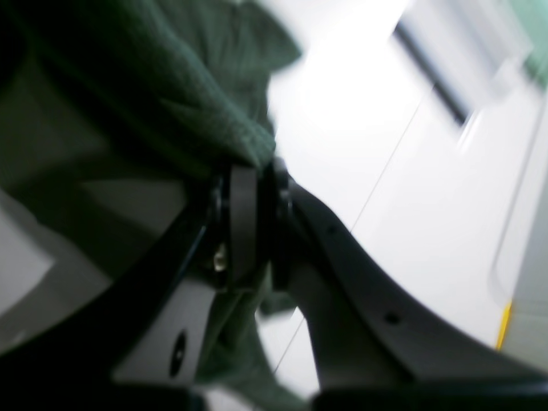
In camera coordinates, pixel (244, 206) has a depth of 0.09 m.
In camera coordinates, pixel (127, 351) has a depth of 0.05 m.
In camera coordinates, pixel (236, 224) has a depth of 0.09 m.
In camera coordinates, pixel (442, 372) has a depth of 0.05 m.
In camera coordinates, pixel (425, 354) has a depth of 0.05 m.
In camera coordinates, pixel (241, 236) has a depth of 0.09 m.
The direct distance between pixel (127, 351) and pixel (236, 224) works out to 0.05 m.
